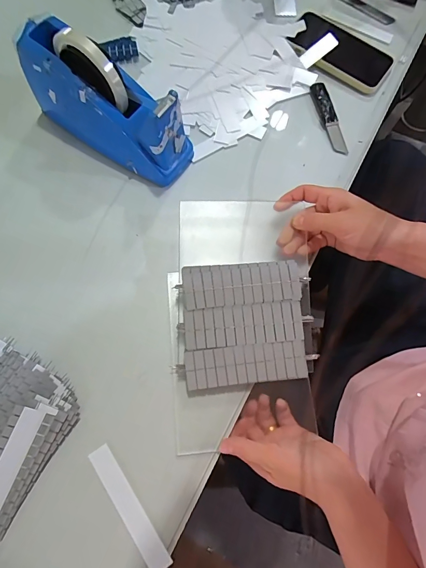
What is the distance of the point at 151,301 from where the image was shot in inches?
15.55

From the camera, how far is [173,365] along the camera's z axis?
1.183ft

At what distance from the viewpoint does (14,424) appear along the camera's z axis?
32.4 centimetres

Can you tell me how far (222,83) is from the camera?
490 millimetres

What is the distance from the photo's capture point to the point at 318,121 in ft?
1.58

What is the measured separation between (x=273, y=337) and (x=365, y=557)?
7.92 inches

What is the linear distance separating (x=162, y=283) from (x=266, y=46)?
405 mm

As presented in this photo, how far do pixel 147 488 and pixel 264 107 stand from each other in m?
0.51

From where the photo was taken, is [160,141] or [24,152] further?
[24,152]

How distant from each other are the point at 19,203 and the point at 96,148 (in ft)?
0.40

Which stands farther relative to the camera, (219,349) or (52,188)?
(52,188)

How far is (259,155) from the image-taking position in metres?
0.47

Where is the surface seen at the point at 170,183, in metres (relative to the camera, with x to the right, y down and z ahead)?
(-0.056, -0.132, 0.438)

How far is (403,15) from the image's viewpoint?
56.4cm

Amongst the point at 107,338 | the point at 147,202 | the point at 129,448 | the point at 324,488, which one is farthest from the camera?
the point at 147,202

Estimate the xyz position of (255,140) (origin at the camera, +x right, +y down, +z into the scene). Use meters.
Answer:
(0.060, -0.202, 0.468)

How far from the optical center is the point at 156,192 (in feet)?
1.43

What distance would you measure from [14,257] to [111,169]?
0.542 feet

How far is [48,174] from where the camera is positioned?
0.44m

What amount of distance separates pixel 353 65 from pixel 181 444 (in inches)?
22.61

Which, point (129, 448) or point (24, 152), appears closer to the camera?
point (129, 448)

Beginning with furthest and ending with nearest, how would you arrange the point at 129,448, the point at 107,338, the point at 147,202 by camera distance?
1. the point at 147,202
2. the point at 107,338
3. the point at 129,448

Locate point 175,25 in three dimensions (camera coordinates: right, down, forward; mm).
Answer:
(-57, -398, 514)
